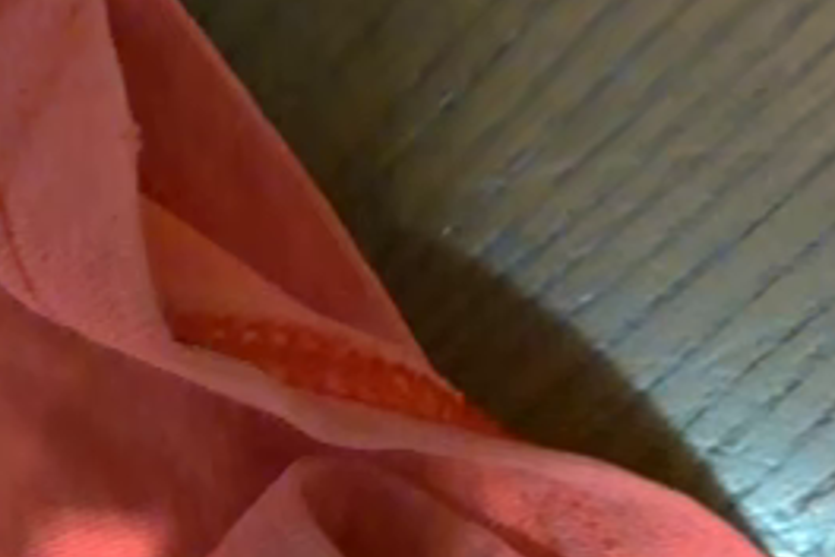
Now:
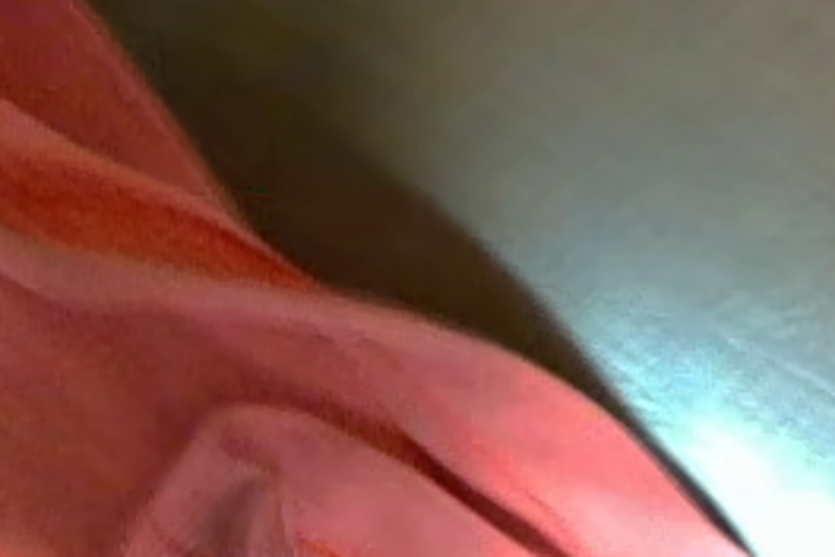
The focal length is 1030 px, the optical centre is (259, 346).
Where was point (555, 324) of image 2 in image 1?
[701, 469]
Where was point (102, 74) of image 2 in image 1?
[329, 248]
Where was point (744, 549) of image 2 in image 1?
out of view
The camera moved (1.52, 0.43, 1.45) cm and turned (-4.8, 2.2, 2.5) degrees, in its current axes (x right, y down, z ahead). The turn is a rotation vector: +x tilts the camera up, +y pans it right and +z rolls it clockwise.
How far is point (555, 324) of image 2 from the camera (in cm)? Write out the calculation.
Same point in image 1: (701, 469)
Lens distortion: small
Without the rotation = (701, 469) rotated by (4.8, -2.2, -2.5) degrees = (656, 363)
Shift in x = 656 - 555 = 101 px
Pixels from centre = 656 - 259 = 397 px
Depth = (focal length · move right - pixels from centre · move ahead) / shift = (1030 · 1.52 - 397 · 1.45) / 101 = (1565.6 - 575.65) / 101 = 989.95 / 101 = 9.8 cm
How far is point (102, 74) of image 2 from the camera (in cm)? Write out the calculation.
Same point in image 1: (329, 248)
Lens distortion: small
Without the rotation = (329, 248) rotated by (4.8, -2.2, -2.5) degrees = (284, 158)
Shift in x = 284 - 102 = 182 px
Pixels from centre = 284 - 259 = 25 px
Depth = (focal length · move right - pixels from centre · move ahead) / shift = (1030 · 1.52 - 25 · 1.45) / 182 = (1565.6 - 36.25) / 182 = 1529.35 / 182 = 8.4 cm
